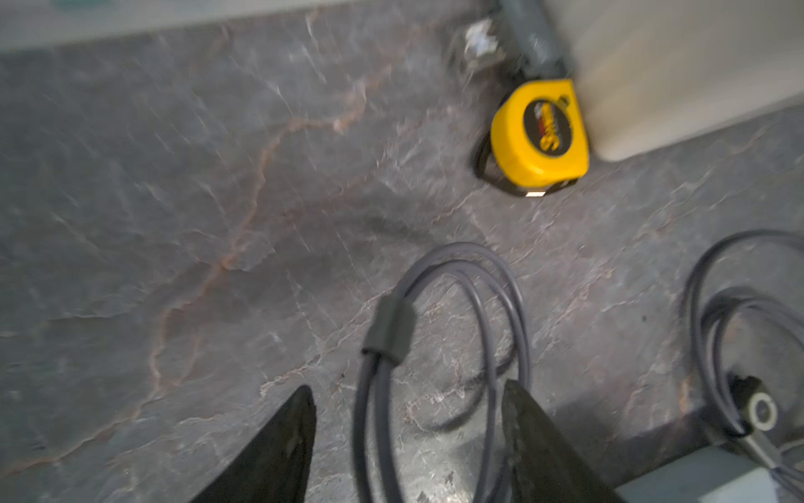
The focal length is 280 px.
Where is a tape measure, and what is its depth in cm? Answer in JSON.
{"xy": [534, 140], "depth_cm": 16.2}
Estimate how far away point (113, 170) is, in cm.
14.7
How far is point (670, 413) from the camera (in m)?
0.19
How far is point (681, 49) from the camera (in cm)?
13.0
